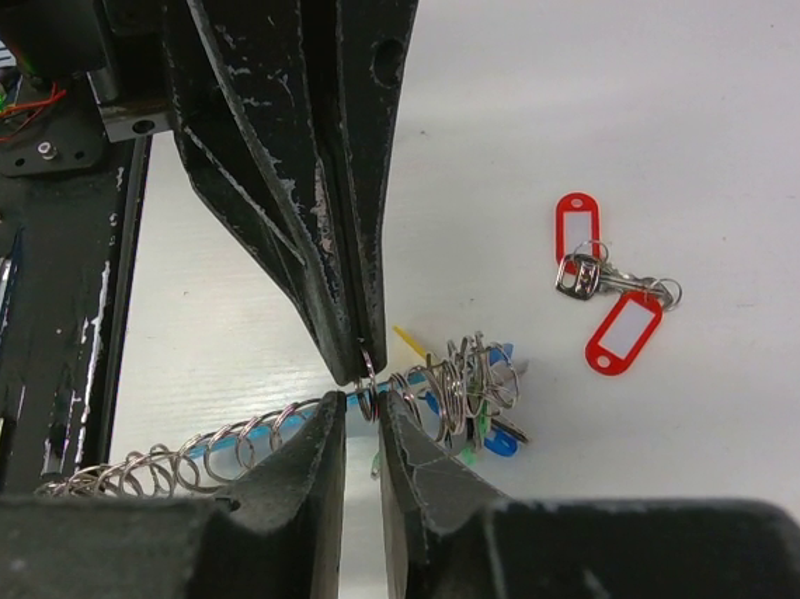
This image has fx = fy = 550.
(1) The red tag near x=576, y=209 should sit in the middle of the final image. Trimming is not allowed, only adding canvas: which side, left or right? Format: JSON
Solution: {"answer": "right"}
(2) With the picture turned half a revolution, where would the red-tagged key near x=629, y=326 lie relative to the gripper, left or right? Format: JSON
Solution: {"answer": "left"}
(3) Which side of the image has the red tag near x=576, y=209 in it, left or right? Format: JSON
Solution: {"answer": "right"}
